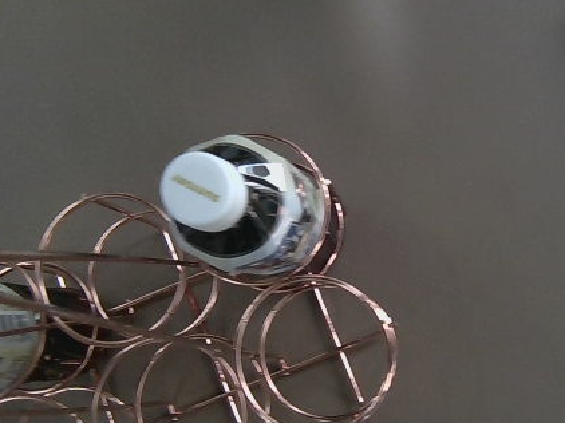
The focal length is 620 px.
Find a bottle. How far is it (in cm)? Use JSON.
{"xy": [244, 210], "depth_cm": 25.3}
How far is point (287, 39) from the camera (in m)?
0.474
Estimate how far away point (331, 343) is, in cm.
45.0
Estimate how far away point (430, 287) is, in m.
0.451
